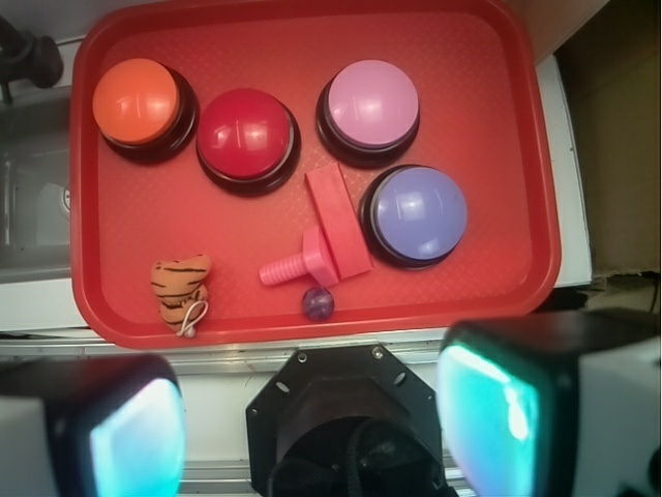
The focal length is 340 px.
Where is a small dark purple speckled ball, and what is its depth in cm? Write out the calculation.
Location: (318, 302)
Endpoints: (318, 287), (318, 321)
Apparent size = 321 − 287 = 34 px
True size ≈ 2.6 cm
Depth = focal length × true size ÷ apparent size = 340 × 2.6 ÷ 34 = 26.0 cm
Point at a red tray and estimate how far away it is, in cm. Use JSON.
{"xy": [517, 155], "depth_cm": 29.5}
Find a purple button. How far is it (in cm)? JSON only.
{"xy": [419, 214], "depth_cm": 25.4}
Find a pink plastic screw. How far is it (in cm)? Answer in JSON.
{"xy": [311, 262], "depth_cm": 24.4}
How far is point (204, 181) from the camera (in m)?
0.285
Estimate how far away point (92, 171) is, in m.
0.280
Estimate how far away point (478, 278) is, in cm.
28.8
